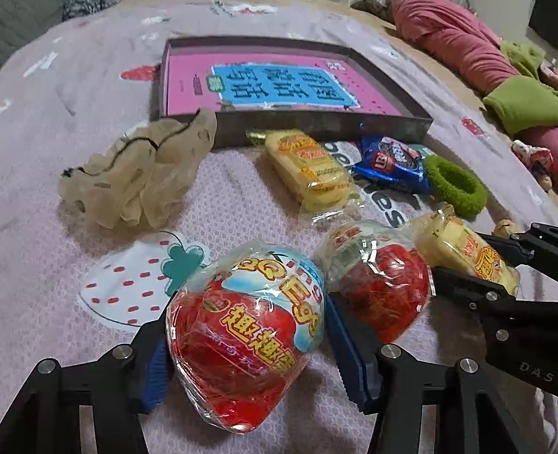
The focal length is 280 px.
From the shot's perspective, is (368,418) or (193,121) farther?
(193,121)

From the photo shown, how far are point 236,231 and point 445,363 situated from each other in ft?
0.506

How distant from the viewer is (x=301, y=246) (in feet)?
0.561

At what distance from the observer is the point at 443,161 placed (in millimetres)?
240

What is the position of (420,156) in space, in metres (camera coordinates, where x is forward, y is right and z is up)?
(0.228, 0.132, 0.065)

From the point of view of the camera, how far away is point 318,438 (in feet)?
0.325

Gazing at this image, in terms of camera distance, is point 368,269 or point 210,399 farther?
point 368,269

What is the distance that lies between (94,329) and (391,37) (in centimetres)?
108.5

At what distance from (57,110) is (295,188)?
0.277 meters

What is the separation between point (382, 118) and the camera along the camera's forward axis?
0.256m

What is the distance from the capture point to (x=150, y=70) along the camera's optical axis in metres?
0.292

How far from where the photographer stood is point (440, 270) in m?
0.147

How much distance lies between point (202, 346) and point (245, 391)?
2.0 centimetres

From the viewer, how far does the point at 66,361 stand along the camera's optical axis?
0.094 m

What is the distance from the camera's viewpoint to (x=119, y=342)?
11.0 centimetres

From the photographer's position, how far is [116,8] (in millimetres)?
653

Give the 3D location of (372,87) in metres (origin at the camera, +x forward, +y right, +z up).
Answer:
(0.357, 0.143, 0.205)

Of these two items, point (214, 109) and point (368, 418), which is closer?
point (368, 418)

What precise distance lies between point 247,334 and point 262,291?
1.4 centimetres

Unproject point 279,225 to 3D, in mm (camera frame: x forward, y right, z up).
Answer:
(180, 0, 1)

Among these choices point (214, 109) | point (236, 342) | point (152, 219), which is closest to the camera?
point (236, 342)

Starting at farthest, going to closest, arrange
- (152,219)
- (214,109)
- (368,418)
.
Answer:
1. (214,109)
2. (152,219)
3. (368,418)

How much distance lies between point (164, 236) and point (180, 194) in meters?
0.029
